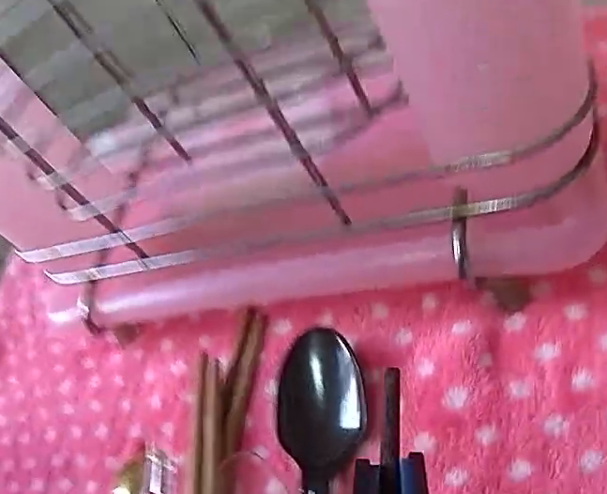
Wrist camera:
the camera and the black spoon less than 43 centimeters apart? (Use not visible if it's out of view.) Yes.
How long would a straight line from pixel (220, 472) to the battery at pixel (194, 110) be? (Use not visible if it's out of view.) not visible
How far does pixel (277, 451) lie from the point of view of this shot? 20.6 centimeters.
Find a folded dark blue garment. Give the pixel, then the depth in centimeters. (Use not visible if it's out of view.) not visible
